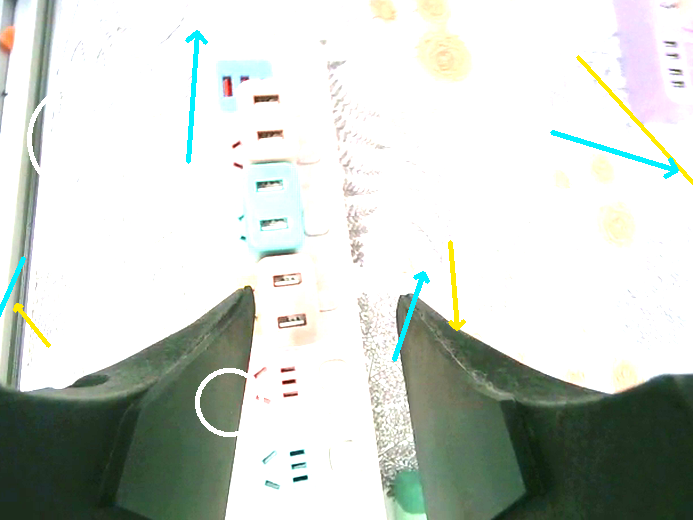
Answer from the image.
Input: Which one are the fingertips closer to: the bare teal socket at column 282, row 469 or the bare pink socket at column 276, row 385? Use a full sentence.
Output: Weighing the bare teal socket at column 282, row 469 against the bare pink socket at column 276, row 385, the one closer to the hand is the bare pink socket.
